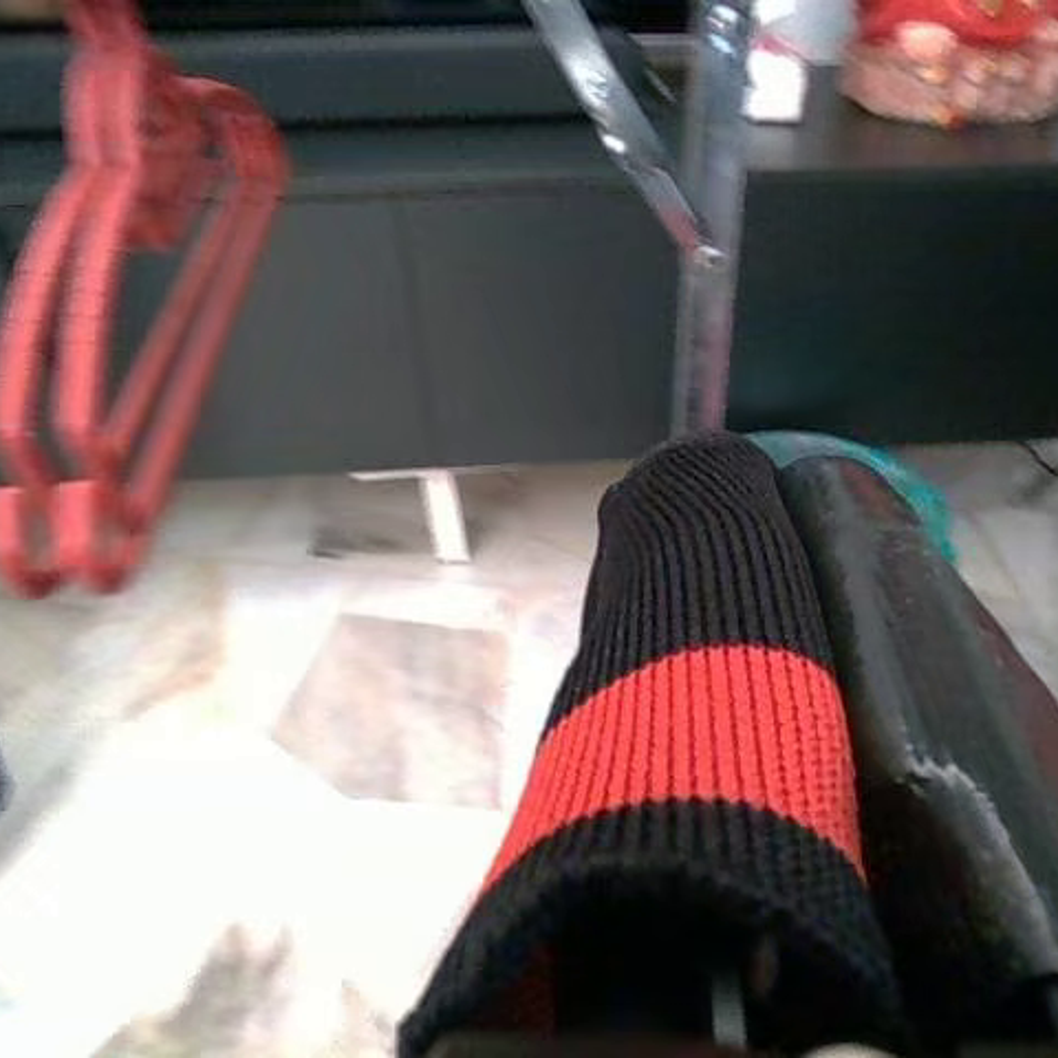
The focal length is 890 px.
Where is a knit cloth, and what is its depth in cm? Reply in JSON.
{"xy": [684, 821], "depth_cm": 6.6}
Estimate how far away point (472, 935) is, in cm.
6.5
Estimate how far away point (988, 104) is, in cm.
94.8
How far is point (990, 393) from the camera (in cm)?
102.0
